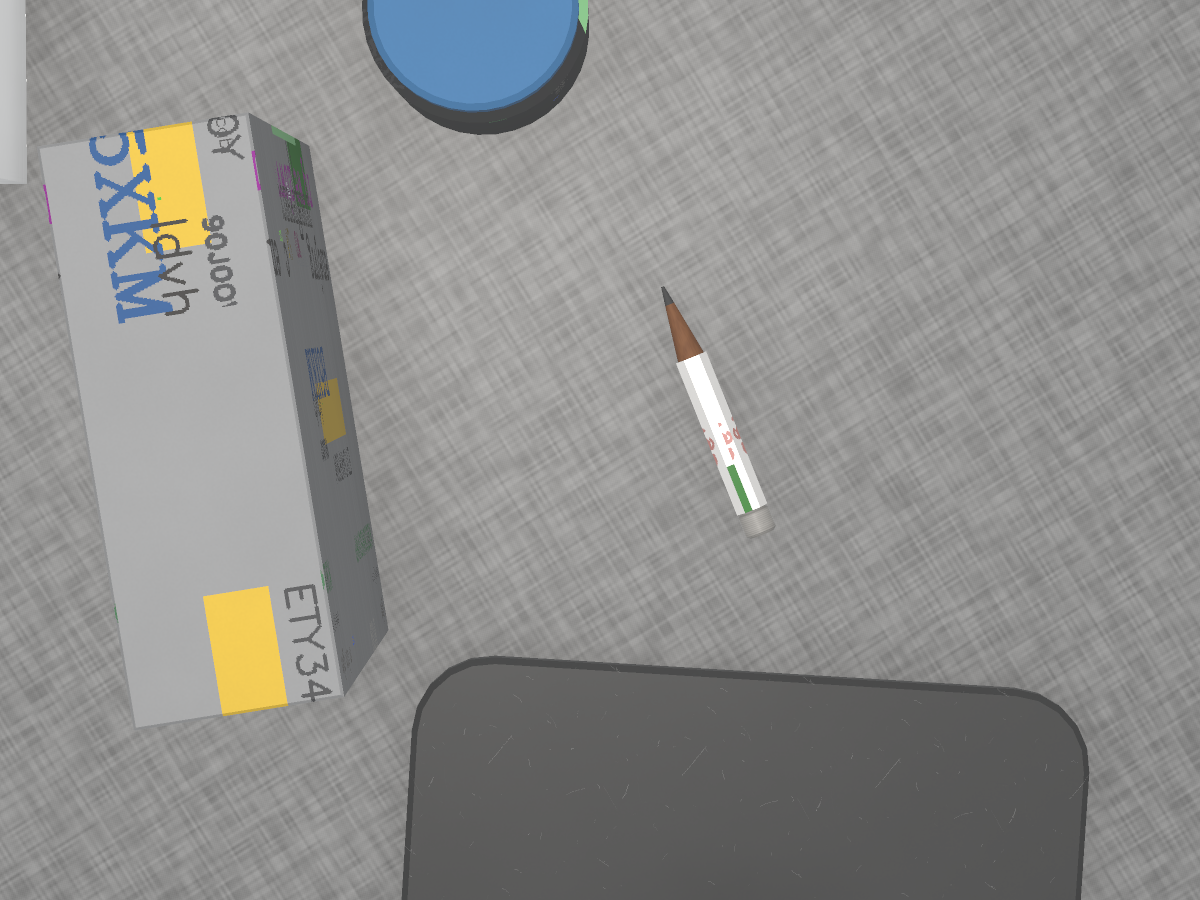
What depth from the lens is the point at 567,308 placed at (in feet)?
4.032

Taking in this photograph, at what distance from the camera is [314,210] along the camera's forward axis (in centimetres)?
120.3

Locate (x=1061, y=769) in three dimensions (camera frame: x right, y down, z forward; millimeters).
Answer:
(149, 103, 1224)

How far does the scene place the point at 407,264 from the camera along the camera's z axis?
48.36 inches

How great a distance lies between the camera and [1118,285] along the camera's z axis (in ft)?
4.030

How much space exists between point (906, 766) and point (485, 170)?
9.30 inches

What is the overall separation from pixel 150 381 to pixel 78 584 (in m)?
0.230

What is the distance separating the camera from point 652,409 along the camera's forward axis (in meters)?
1.230

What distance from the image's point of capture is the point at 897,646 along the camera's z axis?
123.3 centimetres

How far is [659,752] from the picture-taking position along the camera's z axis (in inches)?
48.20

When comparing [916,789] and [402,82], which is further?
[916,789]

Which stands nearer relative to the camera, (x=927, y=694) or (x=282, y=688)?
(x=282, y=688)

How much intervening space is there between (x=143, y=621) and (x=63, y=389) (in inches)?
8.92

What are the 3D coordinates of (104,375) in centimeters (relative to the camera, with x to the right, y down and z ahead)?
(-13.3, -2.0, 101.7)

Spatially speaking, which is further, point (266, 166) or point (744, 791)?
point (744, 791)

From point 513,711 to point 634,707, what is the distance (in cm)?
3.9

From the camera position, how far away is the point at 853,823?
4.019 ft

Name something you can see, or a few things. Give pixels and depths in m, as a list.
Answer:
- box (215, 416): 1.017 m
